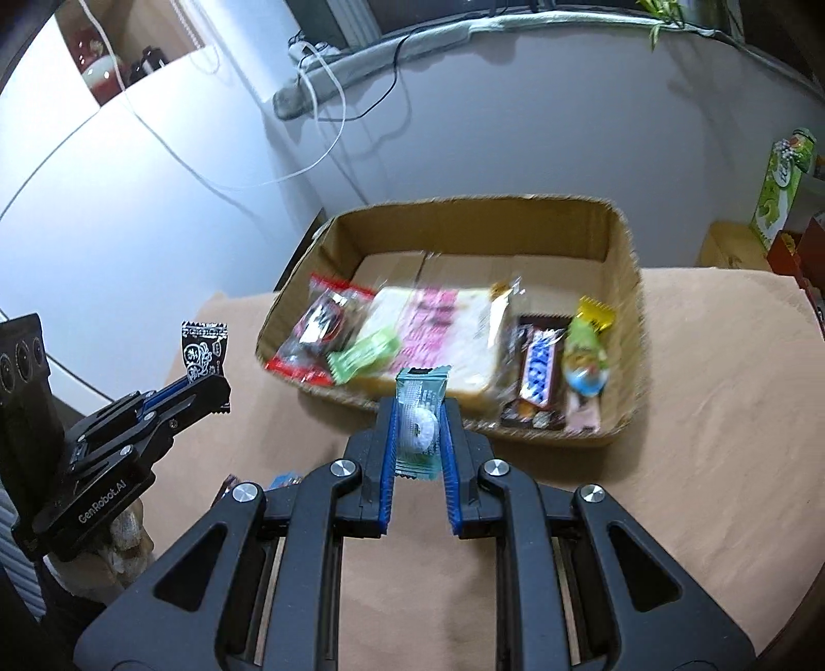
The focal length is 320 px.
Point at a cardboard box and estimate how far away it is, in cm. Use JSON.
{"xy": [568, 248], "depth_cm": 23.7}
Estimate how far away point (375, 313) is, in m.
0.236
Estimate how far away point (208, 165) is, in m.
0.436
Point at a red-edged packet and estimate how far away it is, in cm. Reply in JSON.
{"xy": [339, 308], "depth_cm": 22.2}
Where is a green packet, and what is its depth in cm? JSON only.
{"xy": [376, 350], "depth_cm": 20.8}
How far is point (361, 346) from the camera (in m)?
0.214
